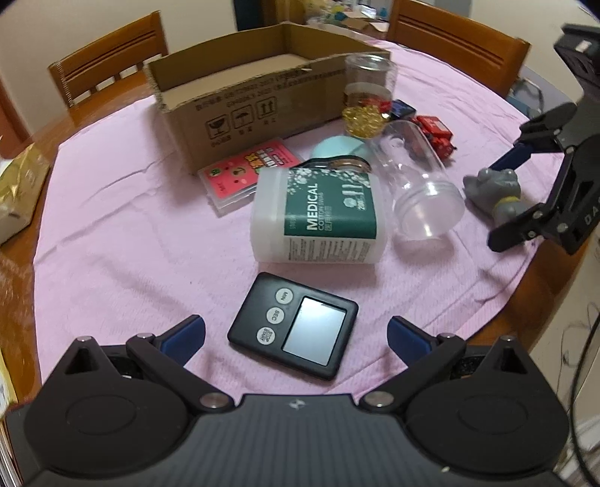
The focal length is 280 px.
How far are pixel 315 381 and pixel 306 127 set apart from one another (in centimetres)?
23.5

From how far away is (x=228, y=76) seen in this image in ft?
1.152

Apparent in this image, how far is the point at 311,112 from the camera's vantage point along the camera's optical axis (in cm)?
25.6

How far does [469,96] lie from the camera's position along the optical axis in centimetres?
33.0

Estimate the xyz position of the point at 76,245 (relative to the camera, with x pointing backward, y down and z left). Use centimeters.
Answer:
(-20.8, -0.6, 21.3)

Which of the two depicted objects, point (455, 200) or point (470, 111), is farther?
point (470, 111)

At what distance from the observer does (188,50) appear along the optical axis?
31.8 cm

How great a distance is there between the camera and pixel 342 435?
0.048 meters

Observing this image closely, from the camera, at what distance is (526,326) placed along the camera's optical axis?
15.3 centimetres

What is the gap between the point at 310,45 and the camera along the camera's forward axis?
0.348m

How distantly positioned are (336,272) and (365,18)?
3.606 meters

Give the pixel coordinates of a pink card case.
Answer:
(248, 172)

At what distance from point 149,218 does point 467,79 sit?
55.8 cm

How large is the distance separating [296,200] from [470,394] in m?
0.139

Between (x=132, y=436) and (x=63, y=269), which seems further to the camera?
(x=63, y=269)

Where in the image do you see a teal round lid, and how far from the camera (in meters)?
(338, 148), 0.225 meters

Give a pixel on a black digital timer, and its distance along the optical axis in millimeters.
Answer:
(294, 326), 160 millimeters

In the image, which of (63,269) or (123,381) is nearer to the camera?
(123,381)

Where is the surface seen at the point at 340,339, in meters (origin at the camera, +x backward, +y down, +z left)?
(-0.155, 0.051, -0.025)

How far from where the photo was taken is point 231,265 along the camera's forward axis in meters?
0.192

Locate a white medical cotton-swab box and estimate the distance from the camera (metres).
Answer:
(319, 215), 0.160 metres

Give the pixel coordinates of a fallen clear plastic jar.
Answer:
(420, 180)

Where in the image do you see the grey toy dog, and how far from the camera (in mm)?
[495,191], 187 mm
